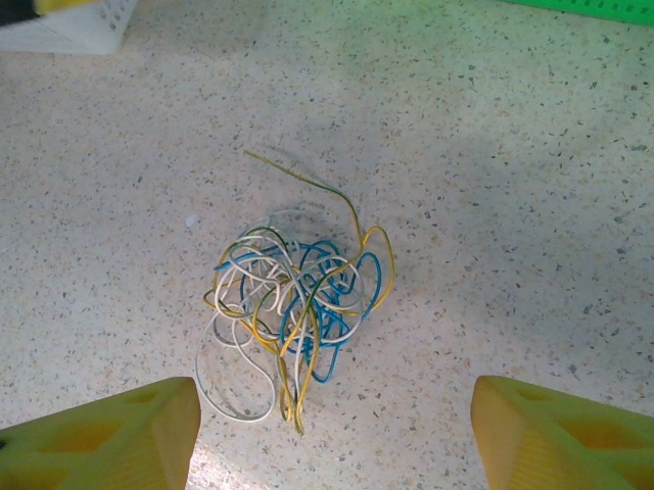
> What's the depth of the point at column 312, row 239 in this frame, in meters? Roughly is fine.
0.26 meters
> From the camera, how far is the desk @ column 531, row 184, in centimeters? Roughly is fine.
23 centimeters
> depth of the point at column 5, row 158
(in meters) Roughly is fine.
0.36 meters
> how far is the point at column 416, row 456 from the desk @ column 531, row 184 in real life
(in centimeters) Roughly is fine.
17 centimeters
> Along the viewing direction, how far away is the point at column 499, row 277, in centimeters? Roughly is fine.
22 centimeters
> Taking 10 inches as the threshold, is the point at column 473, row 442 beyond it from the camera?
No
